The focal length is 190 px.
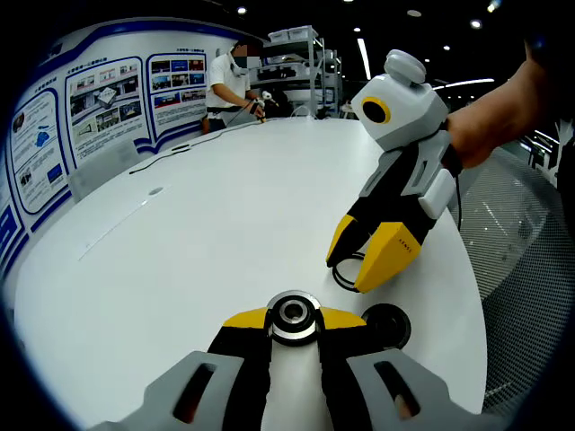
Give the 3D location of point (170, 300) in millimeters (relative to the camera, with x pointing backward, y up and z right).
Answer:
(-148, -78, -119)

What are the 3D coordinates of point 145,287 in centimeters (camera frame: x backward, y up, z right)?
(-15.6, -7.4, -16.1)

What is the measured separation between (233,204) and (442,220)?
0.338 metres

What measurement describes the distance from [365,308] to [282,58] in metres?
4.081

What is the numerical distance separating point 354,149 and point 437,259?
46.7 centimetres

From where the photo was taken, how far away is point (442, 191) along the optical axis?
3.54 inches

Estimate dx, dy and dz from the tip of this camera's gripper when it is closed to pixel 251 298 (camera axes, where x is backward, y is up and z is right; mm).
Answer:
(-40, -10, -39)

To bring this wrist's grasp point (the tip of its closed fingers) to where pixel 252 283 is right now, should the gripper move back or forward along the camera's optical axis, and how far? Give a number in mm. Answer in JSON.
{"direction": "forward", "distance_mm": 54}

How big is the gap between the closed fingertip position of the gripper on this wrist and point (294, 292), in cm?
2.4

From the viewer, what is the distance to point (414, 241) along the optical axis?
9.9 cm

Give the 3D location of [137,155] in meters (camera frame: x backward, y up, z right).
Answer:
(-0.719, 0.345, -0.818)

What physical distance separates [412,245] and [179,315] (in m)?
0.193

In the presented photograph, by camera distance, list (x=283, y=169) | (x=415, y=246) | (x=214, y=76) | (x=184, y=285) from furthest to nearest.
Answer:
1. (x=214, y=76)
2. (x=283, y=169)
3. (x=184, y=285)
4. (x=415, y=246)

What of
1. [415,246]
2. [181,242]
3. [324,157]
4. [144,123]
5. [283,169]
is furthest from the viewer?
[144,123]

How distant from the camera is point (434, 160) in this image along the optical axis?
9.8 centimetres

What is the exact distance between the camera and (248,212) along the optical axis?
27.0 centimetres

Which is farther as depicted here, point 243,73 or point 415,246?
point 243,73

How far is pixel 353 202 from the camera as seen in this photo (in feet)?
0.922

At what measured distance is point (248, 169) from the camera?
42.3 cm

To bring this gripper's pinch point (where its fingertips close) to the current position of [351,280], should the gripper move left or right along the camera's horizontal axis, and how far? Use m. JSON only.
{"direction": "right", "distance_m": 0.053}

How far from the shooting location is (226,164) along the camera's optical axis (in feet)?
1.535

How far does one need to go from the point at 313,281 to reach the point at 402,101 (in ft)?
0.564

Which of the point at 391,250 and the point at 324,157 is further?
the point at 324,157

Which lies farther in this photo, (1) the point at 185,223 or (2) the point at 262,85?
(2) the point at 262,85

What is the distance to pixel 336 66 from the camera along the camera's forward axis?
2572 millimetres

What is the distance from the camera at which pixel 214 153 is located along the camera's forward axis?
1.923ft

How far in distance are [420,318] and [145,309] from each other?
0.852ft
